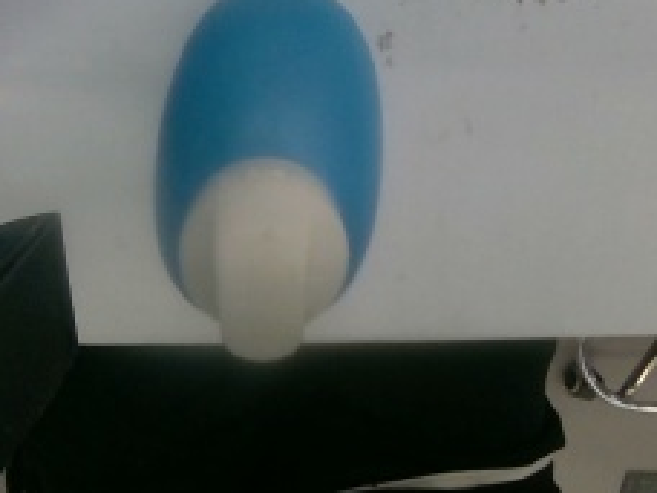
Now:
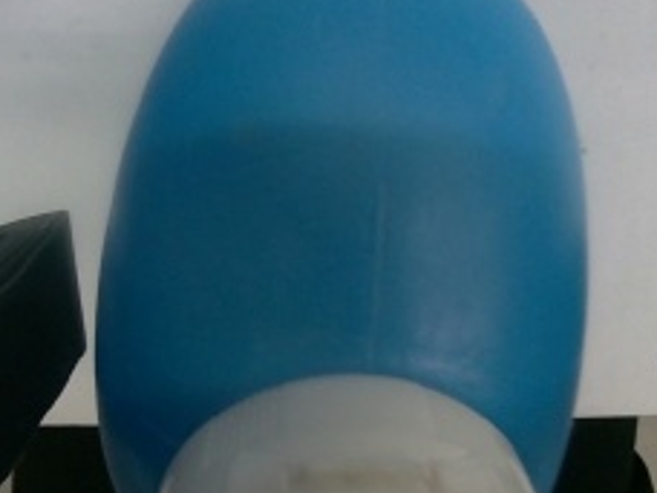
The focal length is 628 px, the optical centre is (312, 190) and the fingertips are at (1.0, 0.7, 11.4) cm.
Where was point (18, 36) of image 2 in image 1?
[58, 38]
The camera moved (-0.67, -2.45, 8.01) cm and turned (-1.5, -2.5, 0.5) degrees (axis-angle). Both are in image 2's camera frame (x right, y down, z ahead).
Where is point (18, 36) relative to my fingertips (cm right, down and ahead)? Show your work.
In image 1: (58, 38)
Lens distortion: small
With the camera's turn undone = (58, 38) rotated by (1.5, 2.5, -0.5) degrees = (86, 25)
Parallax in x = 86 − 18 = 68 px
Pixels from centre = 86 − 312 = -226 px
Depth = (focal length × move right − pixels from centre × move ahead) / parallax = (628 × (-0.67) − (-226) × 8.01) / 68 = (-420.76 − (-1810.26)) / 68 = 1389.5 / 68 = 20.4 cm
Right of the camera = (x − centre x) × depth / focal length = (18 − 312) × 20.4 / 628 = -9.6 cm
Down from the camera = (y − centre y) × depth / focal length = (36 − 190) × 20.4 / 628 = -5.0 cm
From the fingertips = (right, down, depth) − fingertips = (-9.6, -5.0, 20.4) − (1.0, 0.7, 11.4) = (-10.6, -5.7, 9.0) cm
If I closed now, would that point be between the fingertips? no
